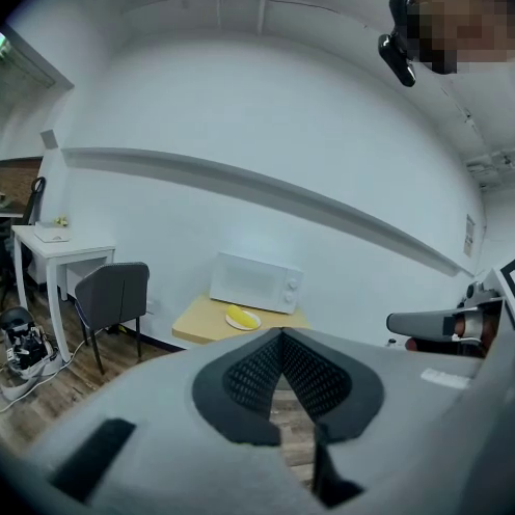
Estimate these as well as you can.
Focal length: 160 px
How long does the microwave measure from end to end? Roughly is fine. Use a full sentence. The span of the microwave along its longest direction is 45 cm.
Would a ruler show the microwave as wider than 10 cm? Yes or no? Yes
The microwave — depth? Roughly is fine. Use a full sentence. The estimated depth of the microwave from the camera is 76 cm.
